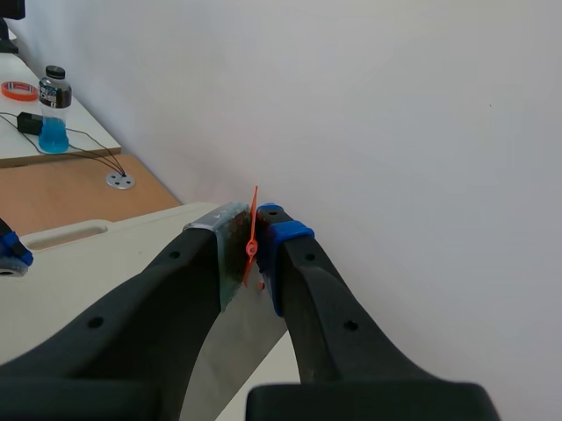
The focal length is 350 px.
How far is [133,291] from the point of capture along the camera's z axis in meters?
0.071

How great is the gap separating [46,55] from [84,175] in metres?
0.672

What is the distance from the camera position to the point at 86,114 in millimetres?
1093

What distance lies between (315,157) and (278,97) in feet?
0.472

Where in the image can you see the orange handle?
(252,229)

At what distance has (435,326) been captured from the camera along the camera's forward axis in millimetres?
619

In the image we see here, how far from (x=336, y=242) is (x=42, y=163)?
30.25 inches

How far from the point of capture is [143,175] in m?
0.990

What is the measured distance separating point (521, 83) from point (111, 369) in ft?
1.863

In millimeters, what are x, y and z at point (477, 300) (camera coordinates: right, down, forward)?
(316, 153, 565)

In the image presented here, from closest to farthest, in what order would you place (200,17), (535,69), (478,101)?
(535,69) → (478,101) → (200,17)

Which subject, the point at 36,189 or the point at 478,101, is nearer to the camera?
the point at 478,101

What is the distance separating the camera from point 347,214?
66.8 cm

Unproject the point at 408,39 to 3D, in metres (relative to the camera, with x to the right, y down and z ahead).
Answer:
(0.189, -0.262, 0.528)

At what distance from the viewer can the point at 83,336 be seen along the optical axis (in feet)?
0.192

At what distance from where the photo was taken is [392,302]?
2.160 feet

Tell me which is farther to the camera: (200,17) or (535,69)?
(200,17)

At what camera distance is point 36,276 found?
412mm
